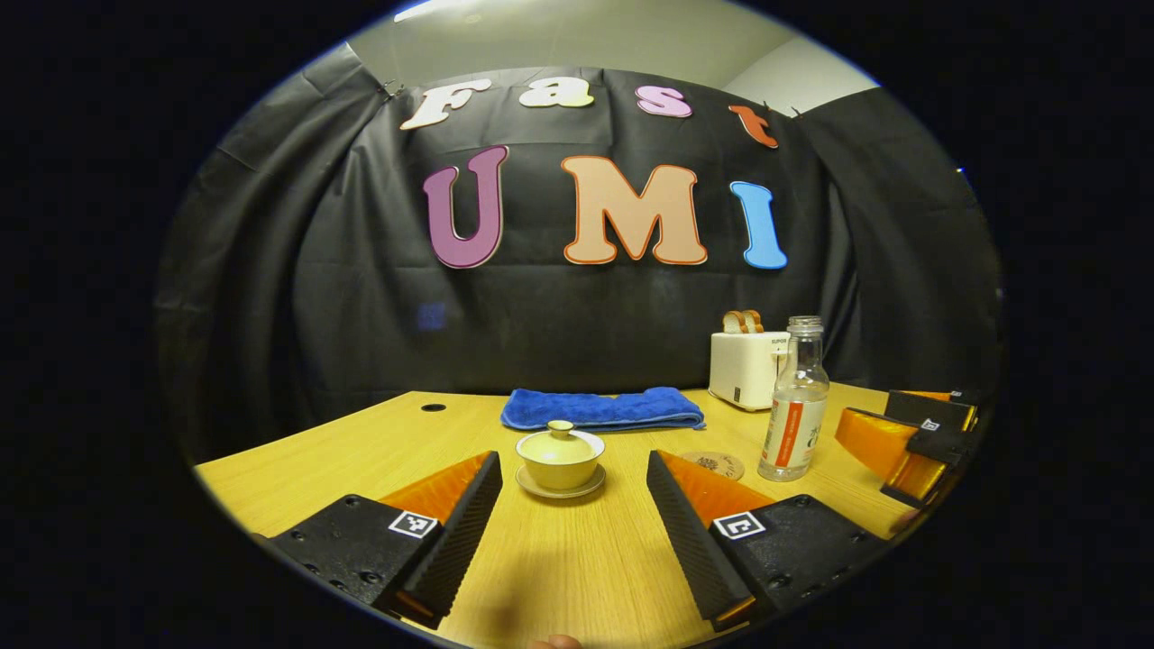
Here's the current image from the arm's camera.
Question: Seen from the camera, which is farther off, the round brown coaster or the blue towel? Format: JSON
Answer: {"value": "blue towel"}

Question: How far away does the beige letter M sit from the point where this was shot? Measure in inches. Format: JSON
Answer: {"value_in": 22.7}

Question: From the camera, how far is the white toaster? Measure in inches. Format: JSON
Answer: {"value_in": 17.9}

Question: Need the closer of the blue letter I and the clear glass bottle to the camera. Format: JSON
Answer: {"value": "clear glass bottle"}

